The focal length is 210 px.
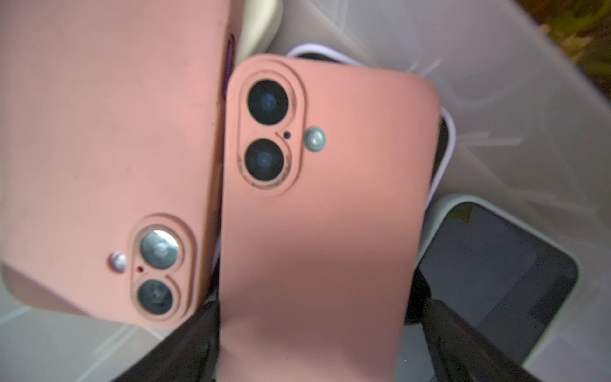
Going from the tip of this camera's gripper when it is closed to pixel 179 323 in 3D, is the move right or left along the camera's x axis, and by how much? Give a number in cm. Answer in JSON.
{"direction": "left", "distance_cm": 5.1}

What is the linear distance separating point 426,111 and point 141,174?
10.1cm

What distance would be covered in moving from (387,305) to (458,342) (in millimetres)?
23

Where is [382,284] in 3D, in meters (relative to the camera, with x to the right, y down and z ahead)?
(0.027, 0.032, 0.080)

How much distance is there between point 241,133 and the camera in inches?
2.83

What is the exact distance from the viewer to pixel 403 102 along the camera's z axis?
2.84 inches

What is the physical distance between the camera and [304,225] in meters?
0.08

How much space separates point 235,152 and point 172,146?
0.02 m

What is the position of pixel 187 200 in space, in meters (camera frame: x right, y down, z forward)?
(-0.045, 0.003, 0.077)

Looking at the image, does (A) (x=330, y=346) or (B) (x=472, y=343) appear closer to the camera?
(B) (x=472, y=343)

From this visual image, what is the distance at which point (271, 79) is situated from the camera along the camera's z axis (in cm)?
7.0

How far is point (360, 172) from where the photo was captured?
75 mm

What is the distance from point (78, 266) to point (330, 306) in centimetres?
9.4

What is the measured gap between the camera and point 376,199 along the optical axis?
0.250 feet

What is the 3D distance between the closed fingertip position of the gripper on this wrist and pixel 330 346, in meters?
0.01

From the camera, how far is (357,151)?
74 mm

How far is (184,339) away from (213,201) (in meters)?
0.04

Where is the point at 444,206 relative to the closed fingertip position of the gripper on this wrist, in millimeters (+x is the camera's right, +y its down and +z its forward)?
(63, -44, 8)

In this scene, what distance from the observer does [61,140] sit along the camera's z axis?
74 mm

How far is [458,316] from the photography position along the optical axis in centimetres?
7.4

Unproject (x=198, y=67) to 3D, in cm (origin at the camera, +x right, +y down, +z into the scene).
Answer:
(-3.8, -3.9, 7.2)

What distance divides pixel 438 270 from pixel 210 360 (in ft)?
0.35
